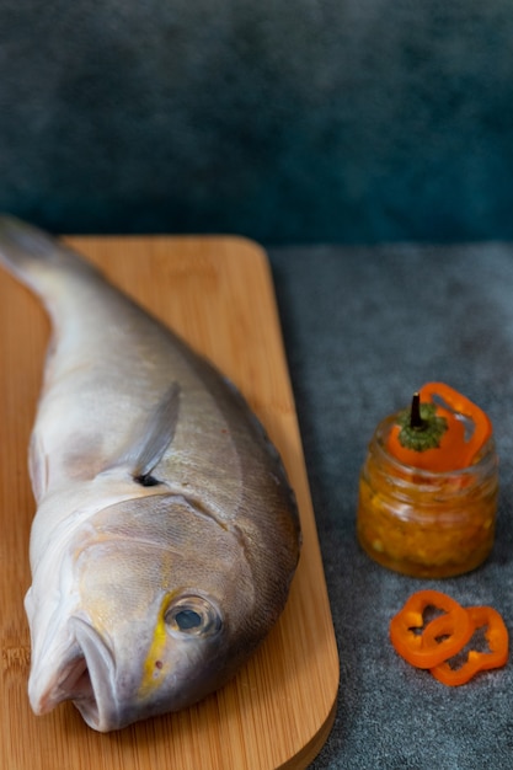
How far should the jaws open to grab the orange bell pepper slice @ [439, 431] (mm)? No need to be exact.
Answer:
46 mm.
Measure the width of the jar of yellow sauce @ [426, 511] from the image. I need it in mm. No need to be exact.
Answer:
63 mm.
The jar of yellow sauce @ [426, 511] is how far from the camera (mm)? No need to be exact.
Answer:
745 mm.
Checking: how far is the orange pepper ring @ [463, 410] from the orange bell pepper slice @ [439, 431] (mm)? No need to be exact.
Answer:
30 mm.
